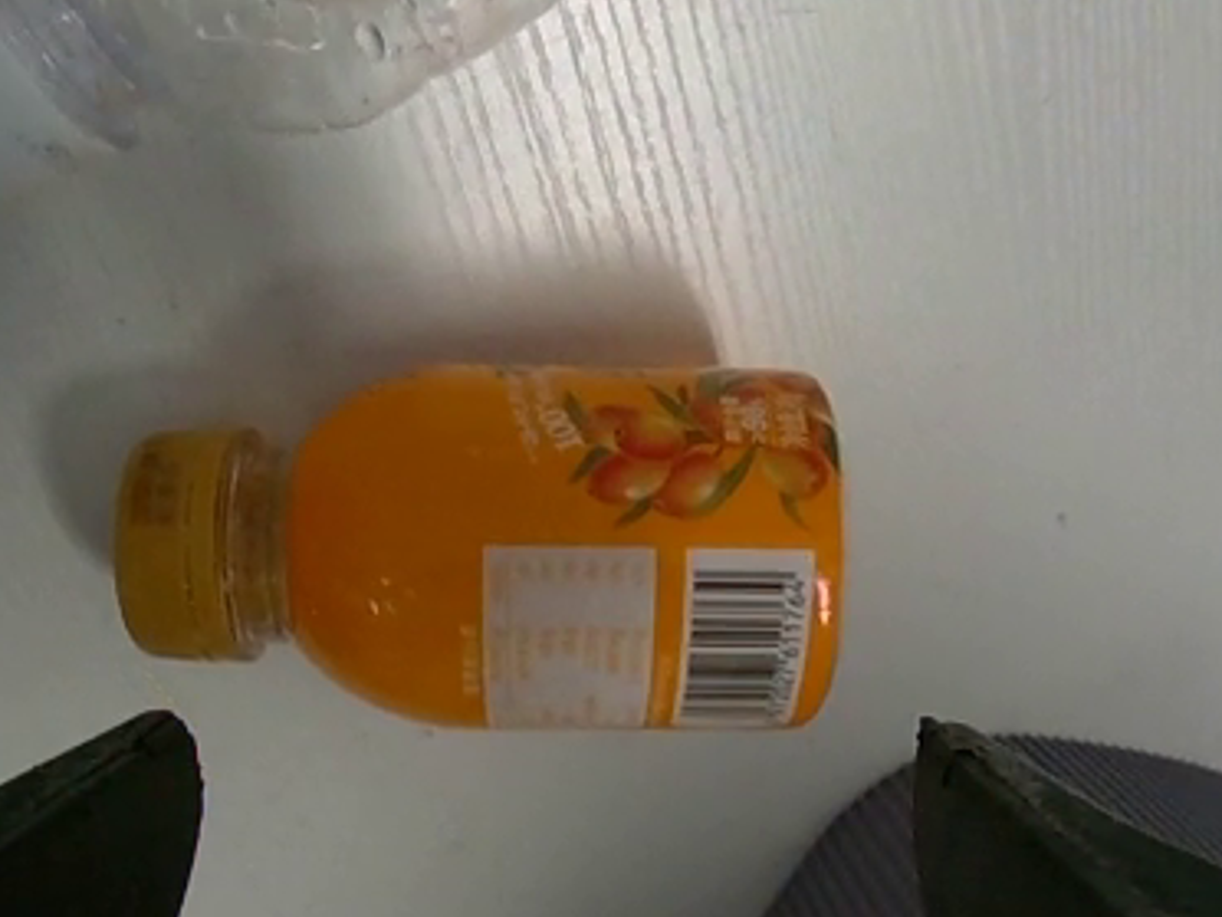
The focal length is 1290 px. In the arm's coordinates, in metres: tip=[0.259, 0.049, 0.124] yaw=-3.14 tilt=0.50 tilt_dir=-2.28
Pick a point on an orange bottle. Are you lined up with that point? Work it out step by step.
Orange bottle: pixel (500, 547)
Where the gripper would land: (439, 537)
Offset right in the picture ≈ 0.009 m
Offset up in the picture ≈ -0.001 m
Picture right, in the arm's axes = (cos(yaw), sin(yaw)) = (cos(-3.14), sin(-3.14)) = (-1.000, -0.002)
Picture up, in the arm's axes = (-sin(yaw), cos(yaw)) = (0.002, -1.000)
Move = offset right × picture right + offset up × picture up = 0.009 × (-1.000, -0.002) + (-0.001) × (0.002, -1.000) = (-0.009, 0.001) m
Goal = tip + move = (0.259, 0.049) + (-0.009, 0.001) = (0.250, 0.050) m
Length of the move = √((-0.009)² + 0.001²) = 0.009 m
Lined up (within 0.02 m)? 0.009 < 0.02, so yes
